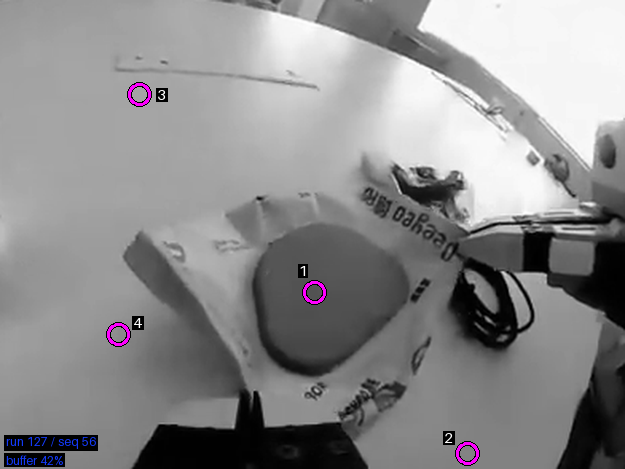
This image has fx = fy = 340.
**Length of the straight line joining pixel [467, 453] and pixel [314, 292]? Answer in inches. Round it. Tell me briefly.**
Looks like 6 inches.

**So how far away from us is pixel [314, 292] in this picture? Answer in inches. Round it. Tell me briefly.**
Approximately 6 inches.

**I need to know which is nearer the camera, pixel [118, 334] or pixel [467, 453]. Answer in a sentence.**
Pixel [118, 334] is closer to the camera.

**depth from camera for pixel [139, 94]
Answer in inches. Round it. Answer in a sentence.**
Pixel [139, 94] sits about 11 inches away.

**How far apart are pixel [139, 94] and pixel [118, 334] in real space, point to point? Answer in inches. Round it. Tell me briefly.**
10 inches or so.

